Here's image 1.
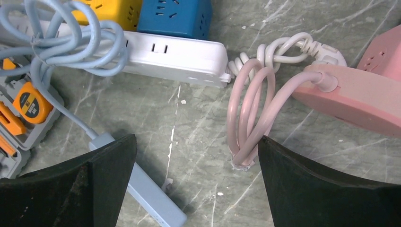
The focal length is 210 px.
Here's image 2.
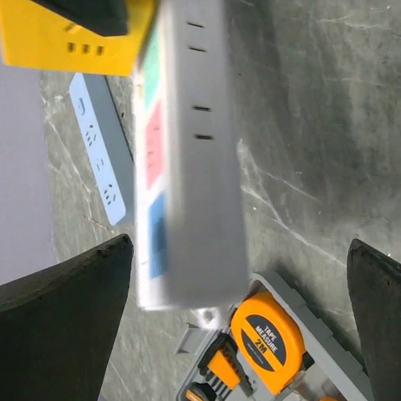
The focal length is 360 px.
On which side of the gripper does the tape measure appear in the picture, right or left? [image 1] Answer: left
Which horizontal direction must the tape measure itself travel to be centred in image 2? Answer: left
